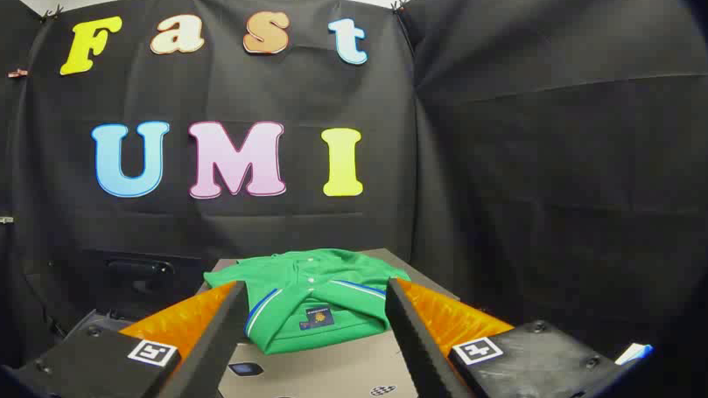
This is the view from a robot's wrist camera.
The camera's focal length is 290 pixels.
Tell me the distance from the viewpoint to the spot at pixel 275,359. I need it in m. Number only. 0.312
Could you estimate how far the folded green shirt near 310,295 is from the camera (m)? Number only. 0.344
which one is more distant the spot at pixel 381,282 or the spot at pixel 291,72 spot at pixel 291,72
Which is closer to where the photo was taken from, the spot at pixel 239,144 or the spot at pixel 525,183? spot at pixel 525,183
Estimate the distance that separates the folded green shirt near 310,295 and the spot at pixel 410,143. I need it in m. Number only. 0.972
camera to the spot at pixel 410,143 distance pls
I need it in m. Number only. 1.179
